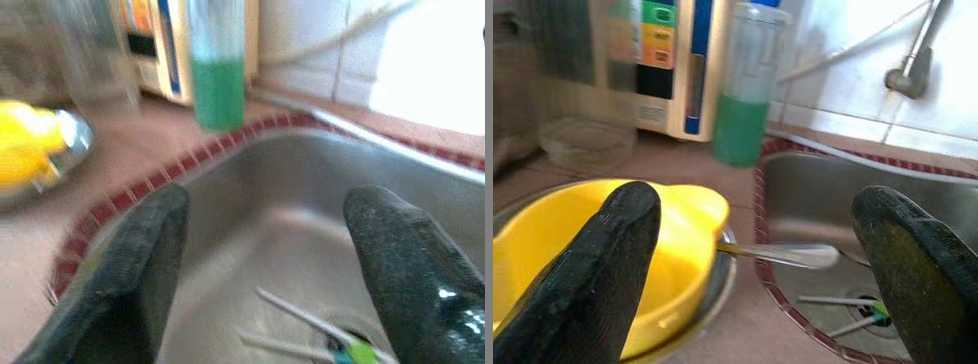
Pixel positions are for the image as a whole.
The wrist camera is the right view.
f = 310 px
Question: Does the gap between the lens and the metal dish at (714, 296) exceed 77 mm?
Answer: yes

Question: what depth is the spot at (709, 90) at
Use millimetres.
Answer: 330

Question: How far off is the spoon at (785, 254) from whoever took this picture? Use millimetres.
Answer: 197

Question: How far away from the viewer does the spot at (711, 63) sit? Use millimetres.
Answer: 315

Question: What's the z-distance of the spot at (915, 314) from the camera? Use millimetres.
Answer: 72

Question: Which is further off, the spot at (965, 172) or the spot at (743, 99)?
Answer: spot at (965, 172)

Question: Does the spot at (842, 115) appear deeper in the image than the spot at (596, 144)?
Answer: yes

